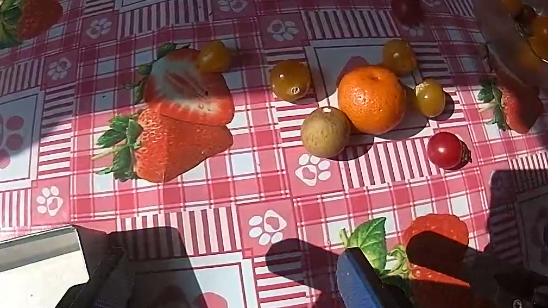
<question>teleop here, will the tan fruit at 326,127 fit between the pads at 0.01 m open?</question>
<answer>No.</answer>
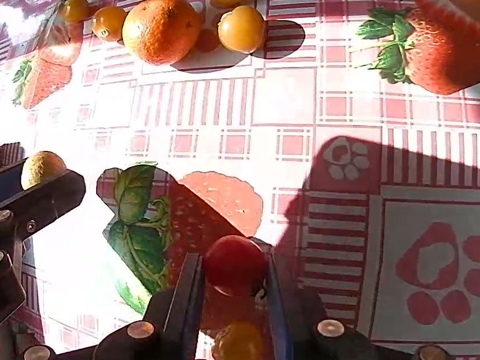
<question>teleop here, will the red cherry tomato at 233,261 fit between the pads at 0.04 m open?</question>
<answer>Yes.</answer>
